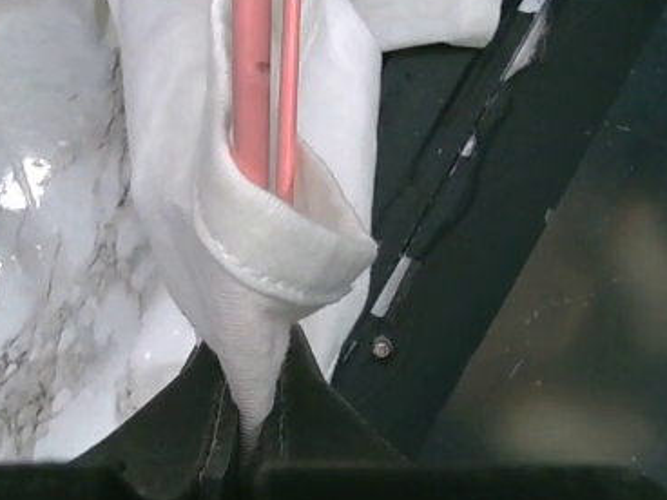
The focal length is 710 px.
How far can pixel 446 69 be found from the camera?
0.38 m

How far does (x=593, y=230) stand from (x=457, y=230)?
8.2 cm

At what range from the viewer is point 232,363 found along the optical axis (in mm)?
100

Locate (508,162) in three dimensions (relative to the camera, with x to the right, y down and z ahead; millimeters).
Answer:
(95, -48, 390)

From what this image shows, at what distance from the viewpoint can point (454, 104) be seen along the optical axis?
1.256 feet

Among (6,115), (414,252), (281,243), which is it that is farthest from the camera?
(414,252)

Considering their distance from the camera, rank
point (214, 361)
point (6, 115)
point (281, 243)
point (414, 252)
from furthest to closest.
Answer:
point (414, 252)
point (6, 115)
point (214, 361)
point (281, 243)

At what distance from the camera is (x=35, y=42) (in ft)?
1.09

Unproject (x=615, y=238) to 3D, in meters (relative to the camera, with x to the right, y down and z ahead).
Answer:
(0.159, -0.007, 0.408)

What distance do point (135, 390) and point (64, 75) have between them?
0.16m

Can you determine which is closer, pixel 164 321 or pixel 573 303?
pixel 164 321

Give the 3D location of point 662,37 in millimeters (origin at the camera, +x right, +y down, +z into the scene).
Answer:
(187, -121, 408)

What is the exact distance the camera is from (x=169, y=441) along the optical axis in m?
0.08

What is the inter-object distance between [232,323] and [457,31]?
30.9 cm

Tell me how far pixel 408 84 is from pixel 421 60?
0.57 inches

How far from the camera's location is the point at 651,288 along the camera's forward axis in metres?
0.41

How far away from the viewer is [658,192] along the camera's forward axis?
16.26 inches

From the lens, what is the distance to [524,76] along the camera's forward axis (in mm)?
390

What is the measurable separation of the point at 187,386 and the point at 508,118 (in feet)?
1.06

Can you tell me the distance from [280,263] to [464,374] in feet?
1.03

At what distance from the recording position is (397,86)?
1.232 ft

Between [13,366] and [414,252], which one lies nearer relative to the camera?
[13,366]

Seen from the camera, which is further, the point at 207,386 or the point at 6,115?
the point at 6,115
